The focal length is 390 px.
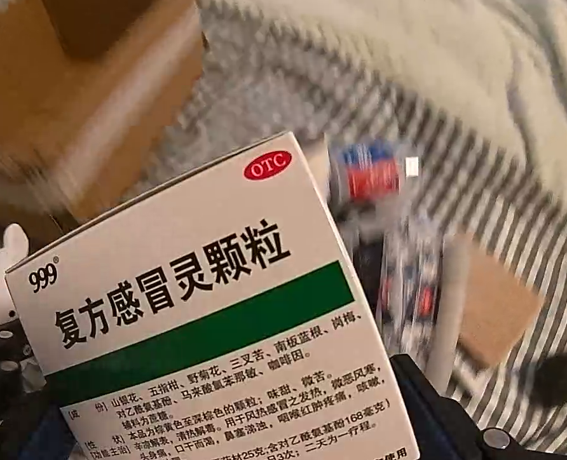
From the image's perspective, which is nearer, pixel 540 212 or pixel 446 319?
pixel 446 319

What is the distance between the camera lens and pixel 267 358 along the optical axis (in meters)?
0.081

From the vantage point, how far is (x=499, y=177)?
1.319 ft

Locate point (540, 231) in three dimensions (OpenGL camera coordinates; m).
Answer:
(0.293, 0.000, -0.373)

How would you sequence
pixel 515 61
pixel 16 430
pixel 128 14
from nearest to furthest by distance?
1. pixel 16 430
2. pixel 128 14
3. pixel 515 61

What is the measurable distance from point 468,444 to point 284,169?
7.4 cm

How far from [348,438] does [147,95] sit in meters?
0.319

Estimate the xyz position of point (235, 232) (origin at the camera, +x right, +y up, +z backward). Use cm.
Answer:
(-1.0, -0.1, -8.3)

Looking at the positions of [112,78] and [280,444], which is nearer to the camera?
[280,444]

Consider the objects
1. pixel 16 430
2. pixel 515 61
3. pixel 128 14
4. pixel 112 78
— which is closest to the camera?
pixel 16 430

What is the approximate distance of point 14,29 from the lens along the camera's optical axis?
331 millimetres

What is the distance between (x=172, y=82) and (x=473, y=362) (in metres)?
0.378

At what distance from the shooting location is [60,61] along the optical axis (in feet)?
1.327

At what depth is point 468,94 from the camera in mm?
475

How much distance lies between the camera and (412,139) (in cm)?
42.8

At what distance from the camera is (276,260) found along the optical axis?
0.269 ft

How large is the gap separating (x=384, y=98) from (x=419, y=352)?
304 mm

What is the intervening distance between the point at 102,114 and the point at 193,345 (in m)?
0.237

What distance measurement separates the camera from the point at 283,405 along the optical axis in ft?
0.262

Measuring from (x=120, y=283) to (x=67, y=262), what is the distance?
1.6 cm

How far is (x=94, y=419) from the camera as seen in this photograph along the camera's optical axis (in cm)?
8.1

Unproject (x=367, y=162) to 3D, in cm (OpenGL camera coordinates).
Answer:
(8.2, 6.5, -36.6)
